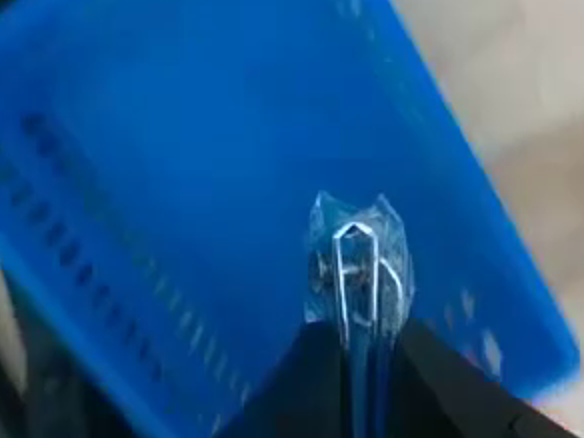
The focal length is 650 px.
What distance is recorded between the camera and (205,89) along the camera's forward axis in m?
0.20

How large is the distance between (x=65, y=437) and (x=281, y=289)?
3.30 inches

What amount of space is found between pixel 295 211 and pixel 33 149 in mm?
83

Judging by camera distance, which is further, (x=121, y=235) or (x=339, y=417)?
(x=121, y=235)

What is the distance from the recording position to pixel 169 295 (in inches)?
8.89

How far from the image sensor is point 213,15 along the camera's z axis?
19.5 centimetres

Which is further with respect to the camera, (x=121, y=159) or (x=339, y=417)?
(x=121, y=159)

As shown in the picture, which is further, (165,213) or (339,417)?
(165,213)

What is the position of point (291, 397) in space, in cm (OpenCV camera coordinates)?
(0.0, 2.1, 7.5)

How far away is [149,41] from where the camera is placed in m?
0.20

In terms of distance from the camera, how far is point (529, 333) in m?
0.18

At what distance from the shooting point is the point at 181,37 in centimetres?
19.8

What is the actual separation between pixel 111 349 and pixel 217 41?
3.79 inches

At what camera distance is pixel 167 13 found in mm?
194

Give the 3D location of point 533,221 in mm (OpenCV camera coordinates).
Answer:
(84, 1, 221)

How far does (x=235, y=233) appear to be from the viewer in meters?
0.22

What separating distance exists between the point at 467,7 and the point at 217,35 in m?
0.08

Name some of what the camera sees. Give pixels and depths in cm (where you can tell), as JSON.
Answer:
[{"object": "silver-blue tube", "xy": [357, 303]}, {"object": "blue bin", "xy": [169, 171], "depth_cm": 21.3}]
